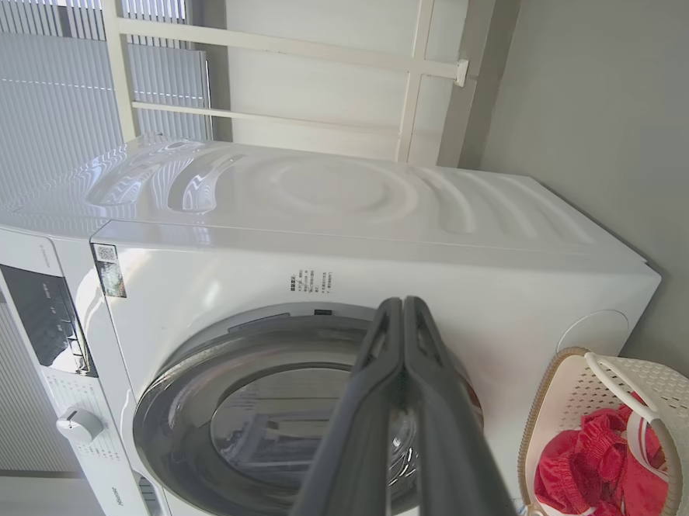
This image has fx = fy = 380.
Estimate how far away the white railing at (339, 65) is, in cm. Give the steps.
Actual size ≈ 92.8 cm
Edges: (110, 65), (467, 65)
Apparent size = 467 − 110 = 357 px
Distance = focal length × actual size / apparent size = 380 × 92.8 / 357 = 98.8 cm
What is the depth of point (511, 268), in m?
0.432
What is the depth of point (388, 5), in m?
1.041
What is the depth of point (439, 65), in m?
1.042
